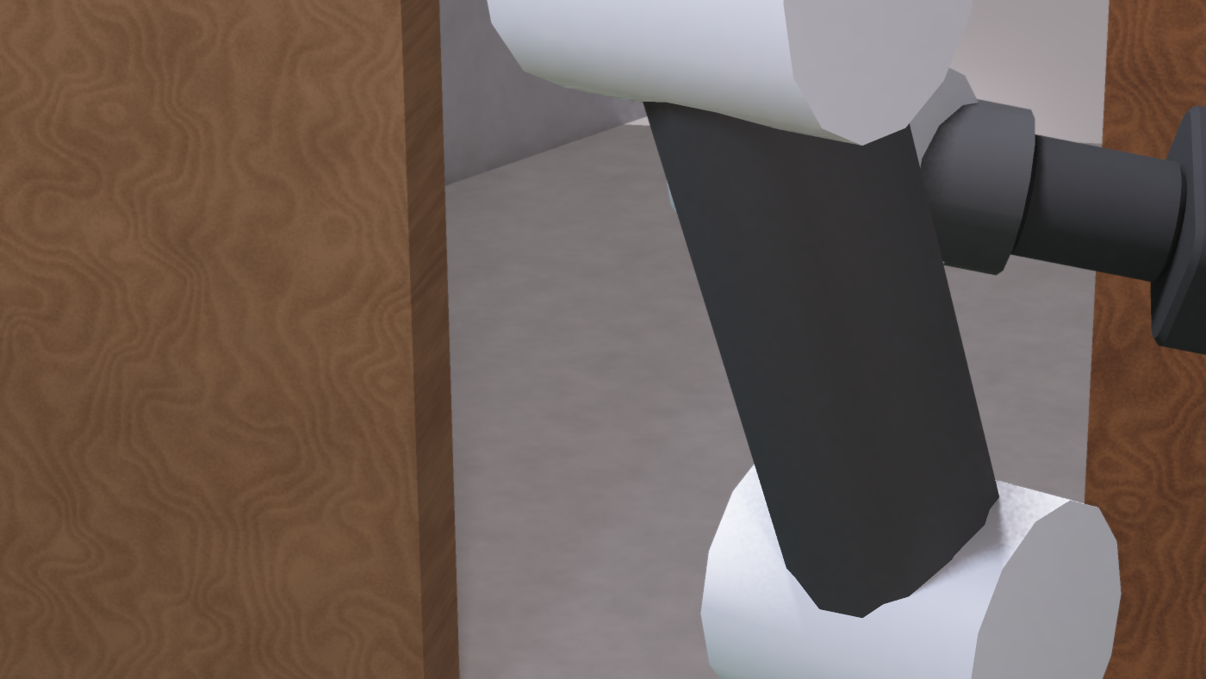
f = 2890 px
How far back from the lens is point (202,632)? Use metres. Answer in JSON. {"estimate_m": 2.68}
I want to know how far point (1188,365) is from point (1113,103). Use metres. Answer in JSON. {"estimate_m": 0.25}
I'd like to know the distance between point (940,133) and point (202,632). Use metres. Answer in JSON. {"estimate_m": 1.76}
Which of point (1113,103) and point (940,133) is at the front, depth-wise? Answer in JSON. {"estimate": "point (940,133)"}
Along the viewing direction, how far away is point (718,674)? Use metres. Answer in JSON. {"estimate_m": 0.81}
